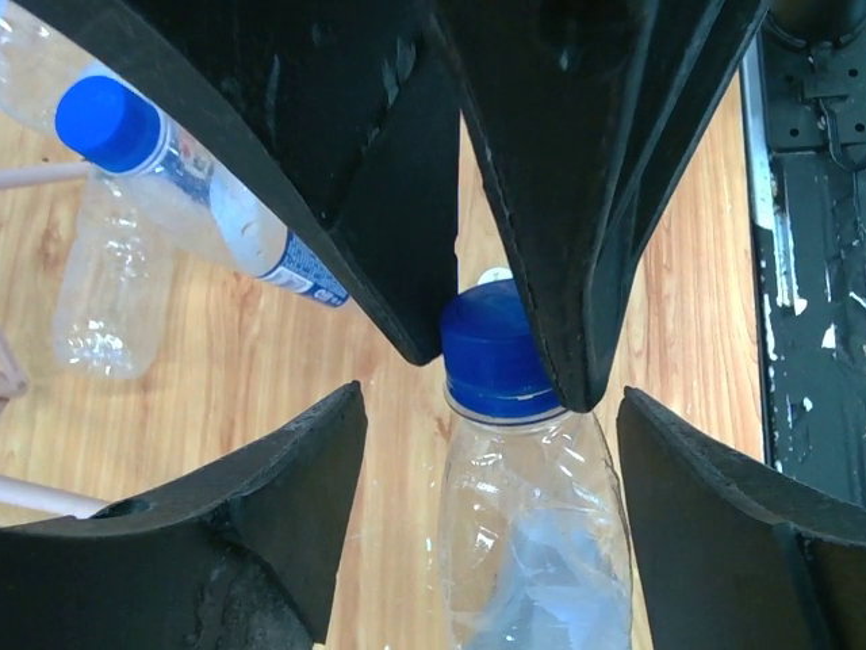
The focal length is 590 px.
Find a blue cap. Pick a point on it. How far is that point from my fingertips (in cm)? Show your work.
Where the fingertips would meet: pixel (490, 399), depth ≈ 14.9 cm
Blue cap: pixel (499, 386), depth ≈ 11.0 cm
Ahead = object depth - fingertip depth = 11.0 - 14.9 = -3.9 cm
Right of the fingertips ≈ 0.2 cm
Down from the fingertips ≈ -0.7 cm
Distance = sqrt(ahead^2 + right^2 + down^2) = sqrt((-3.9)^2 + 0.2^2 + (-0.7)^2) = 4.0 cm
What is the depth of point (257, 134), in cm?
7.4
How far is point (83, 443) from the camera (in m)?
0.444
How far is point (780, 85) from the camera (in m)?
0.396
